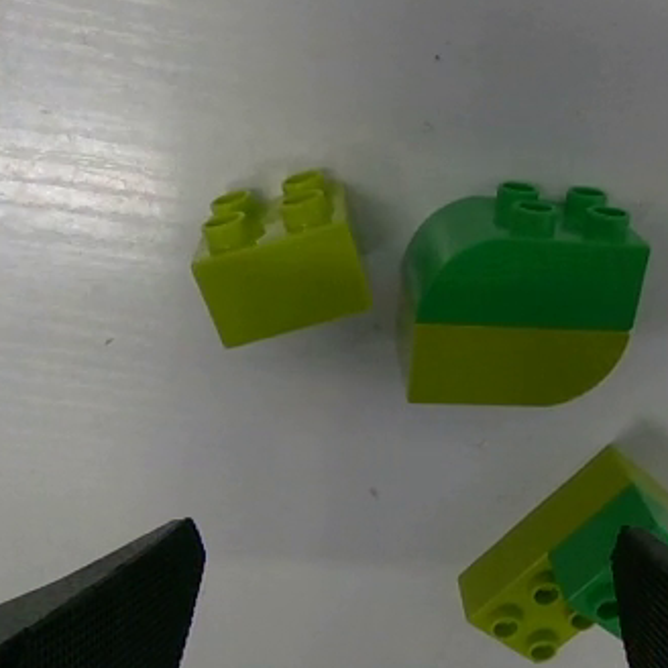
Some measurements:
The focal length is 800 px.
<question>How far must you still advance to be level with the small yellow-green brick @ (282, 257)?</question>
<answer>around 45 millimeters</answer>
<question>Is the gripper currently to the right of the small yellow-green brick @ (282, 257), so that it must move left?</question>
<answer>yep</answer>
